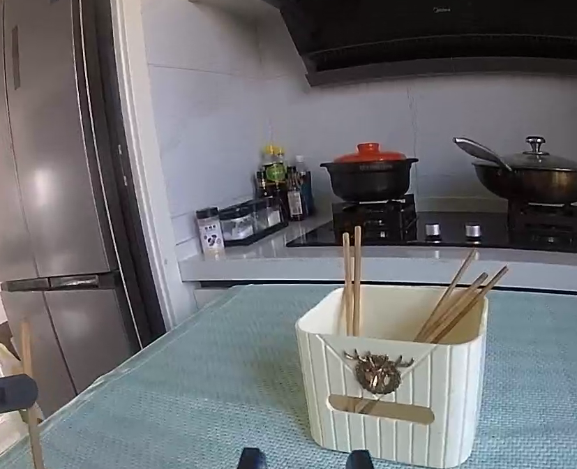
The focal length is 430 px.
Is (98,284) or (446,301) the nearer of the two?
(446,301)

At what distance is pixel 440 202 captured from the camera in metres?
1.288

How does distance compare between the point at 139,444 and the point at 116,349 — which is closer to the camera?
the point at 139,444

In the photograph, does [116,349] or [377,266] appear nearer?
[377,266]

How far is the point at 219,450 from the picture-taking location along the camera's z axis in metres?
0.395

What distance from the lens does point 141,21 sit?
0.935 m

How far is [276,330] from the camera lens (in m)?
0.677

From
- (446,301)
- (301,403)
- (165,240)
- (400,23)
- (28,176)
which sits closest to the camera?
(446,301)

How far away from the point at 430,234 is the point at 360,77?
603mm

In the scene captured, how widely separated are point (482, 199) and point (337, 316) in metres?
0.988

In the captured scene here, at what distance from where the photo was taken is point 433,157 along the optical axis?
1.281 m

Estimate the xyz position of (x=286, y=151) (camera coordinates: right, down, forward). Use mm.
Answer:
(-8, -292, 1478)

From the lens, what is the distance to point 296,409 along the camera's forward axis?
0.449 m

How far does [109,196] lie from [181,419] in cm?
68.9

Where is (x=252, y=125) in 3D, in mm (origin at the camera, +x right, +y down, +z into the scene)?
(-117, -367, 1394)

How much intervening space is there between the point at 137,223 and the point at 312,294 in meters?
0.454

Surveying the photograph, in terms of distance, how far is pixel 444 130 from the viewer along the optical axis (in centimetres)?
124.6

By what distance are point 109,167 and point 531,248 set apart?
3.116 ft

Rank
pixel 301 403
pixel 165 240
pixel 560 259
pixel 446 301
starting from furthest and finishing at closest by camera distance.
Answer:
1. pixel 165 240
2. pixel 560 259
3. pixel 301 403
4. pixel 446 301

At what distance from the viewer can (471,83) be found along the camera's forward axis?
3.863 ft

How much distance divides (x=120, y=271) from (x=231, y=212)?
0.320 metres

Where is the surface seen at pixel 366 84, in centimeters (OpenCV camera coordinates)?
(24.2, -49.7, 132.3)

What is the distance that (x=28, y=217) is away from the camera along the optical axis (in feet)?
4.035
